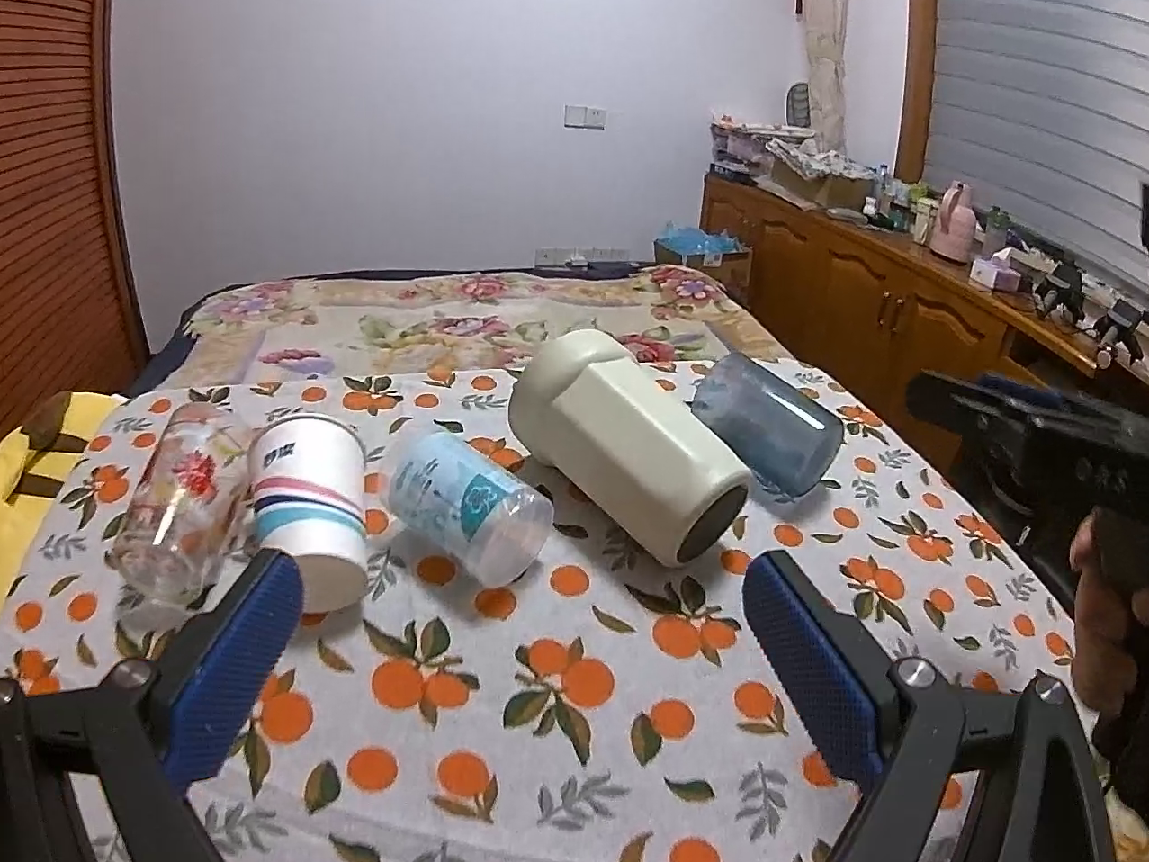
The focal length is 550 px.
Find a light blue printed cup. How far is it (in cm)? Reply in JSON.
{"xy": [462, 504], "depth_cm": 25.5}
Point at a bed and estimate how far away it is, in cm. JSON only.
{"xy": [531, 792], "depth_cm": 17.8}
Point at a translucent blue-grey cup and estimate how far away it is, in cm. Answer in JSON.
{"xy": [769, 432], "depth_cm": 33.7}
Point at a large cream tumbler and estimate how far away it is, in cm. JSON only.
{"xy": [625, 454], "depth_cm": 27.8}
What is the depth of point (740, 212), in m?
2.01
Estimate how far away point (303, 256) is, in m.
2.03
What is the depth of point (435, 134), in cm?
191.4
